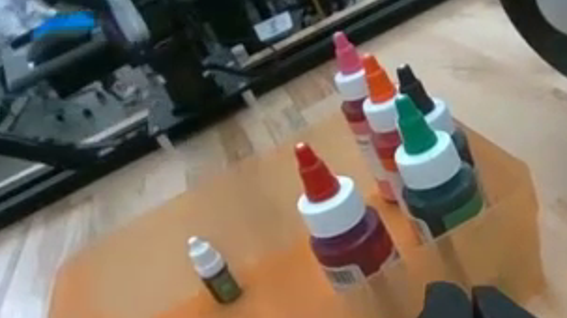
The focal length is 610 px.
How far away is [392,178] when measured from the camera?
0.342m

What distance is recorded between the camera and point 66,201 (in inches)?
28.90

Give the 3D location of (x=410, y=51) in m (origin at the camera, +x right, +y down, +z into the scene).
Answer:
(0.138, -0.116, 0.650)

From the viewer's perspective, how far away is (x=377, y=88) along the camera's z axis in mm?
322

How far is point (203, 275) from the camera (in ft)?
1.319

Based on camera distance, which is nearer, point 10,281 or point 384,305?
point 384,305

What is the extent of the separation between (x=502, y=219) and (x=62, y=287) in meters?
0.265

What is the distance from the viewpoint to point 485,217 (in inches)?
10.20

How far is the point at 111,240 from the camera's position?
41.9cm

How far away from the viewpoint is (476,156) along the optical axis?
303 millimetres

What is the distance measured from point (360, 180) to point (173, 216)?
12.9 centimetres

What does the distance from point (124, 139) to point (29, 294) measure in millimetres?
230

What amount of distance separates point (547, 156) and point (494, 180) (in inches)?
4.62

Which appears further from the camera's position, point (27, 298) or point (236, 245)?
point (27, 298)

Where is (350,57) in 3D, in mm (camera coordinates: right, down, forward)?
(42, -62, 375)

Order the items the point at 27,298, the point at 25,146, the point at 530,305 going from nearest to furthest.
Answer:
the point at 530,305, the point at 27,298, the point at 25,146

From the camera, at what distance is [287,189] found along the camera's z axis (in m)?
0.427

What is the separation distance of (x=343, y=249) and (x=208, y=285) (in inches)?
6.44

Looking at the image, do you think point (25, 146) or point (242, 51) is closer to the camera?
point (25, 146)

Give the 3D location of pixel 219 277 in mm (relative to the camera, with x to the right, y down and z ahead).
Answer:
(-39, 77, 402)

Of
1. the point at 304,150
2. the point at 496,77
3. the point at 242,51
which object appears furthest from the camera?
the point at 242,51

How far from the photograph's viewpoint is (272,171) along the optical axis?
0.422 metres

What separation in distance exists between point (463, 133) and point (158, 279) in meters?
0.240
